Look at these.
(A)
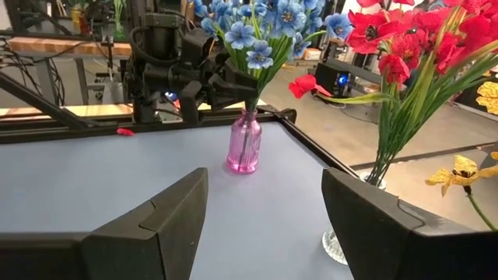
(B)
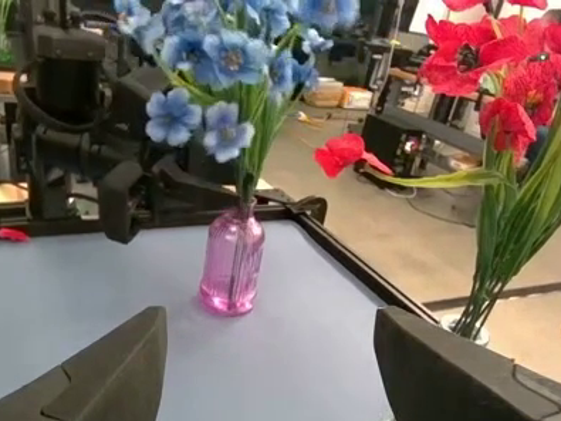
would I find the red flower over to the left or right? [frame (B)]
Right.

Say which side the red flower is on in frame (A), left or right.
Right.

